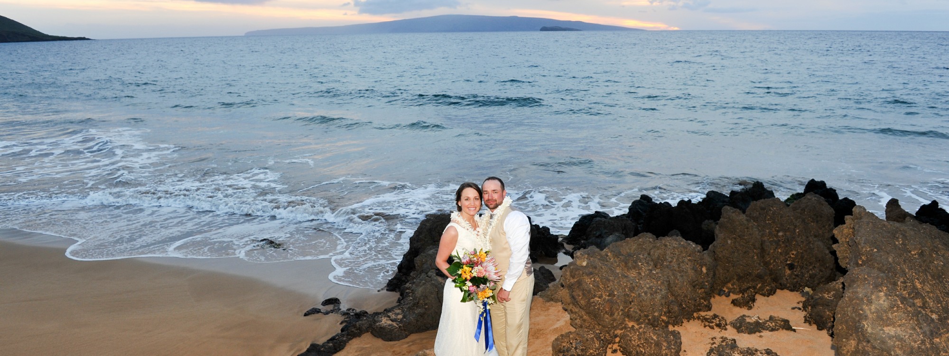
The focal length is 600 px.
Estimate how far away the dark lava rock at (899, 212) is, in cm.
615.6
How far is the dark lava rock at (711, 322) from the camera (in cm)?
534.4
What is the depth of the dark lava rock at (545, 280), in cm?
682.8
